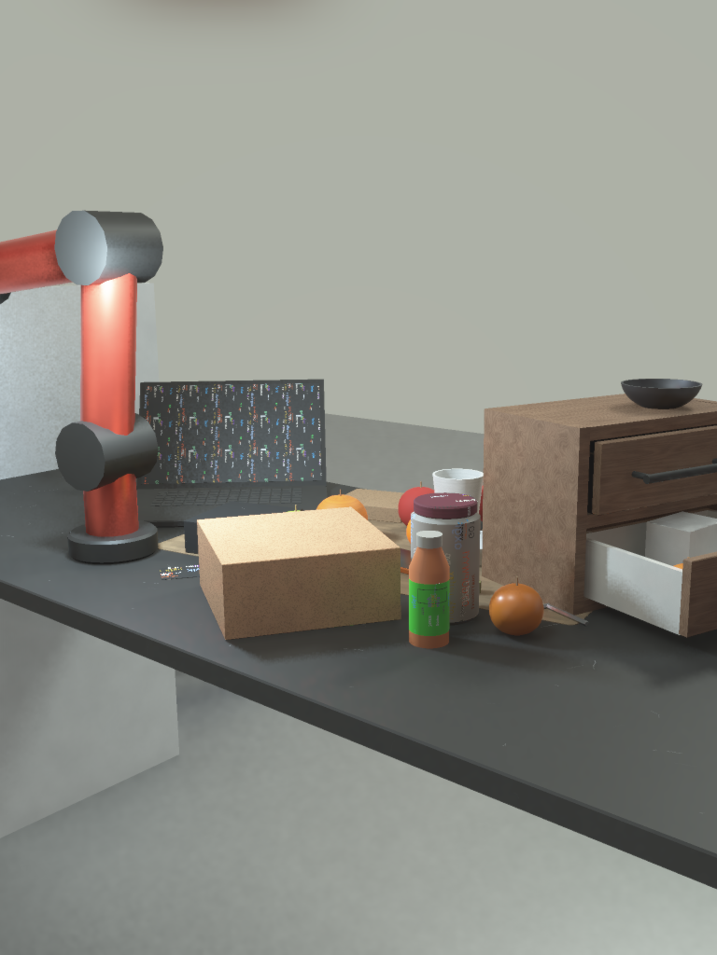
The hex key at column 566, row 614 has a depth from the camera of 1.24 m.
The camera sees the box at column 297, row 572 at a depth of 1.19 m.
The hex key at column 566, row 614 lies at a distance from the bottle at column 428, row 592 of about 0.21 m.
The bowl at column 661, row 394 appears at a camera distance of 1.31 m.
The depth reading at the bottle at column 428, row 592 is 1.14 m.
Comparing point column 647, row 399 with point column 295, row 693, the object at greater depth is point column 647, row 399.
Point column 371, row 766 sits 2.45 m from the camera.
